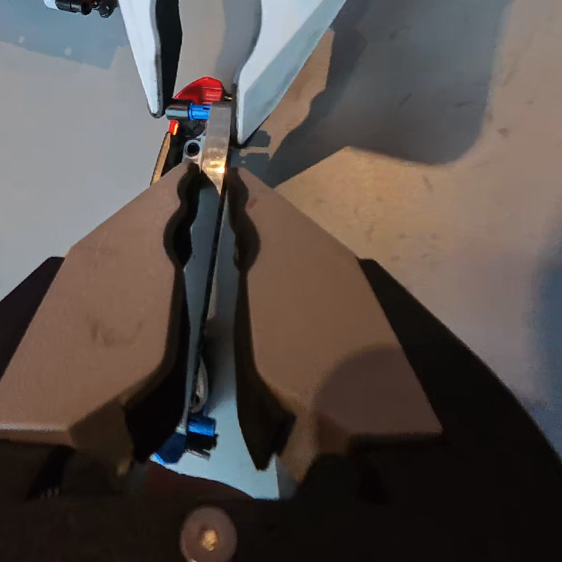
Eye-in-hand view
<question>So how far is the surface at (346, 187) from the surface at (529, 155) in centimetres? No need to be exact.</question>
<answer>~6 centimetres</answer>
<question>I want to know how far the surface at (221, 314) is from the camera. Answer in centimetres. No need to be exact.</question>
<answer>~18 centimetres</answer>
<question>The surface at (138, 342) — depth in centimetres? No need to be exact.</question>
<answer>~8 centimetres</answer>
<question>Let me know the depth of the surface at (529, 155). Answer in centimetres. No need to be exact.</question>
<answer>~16 centimetres</answer>
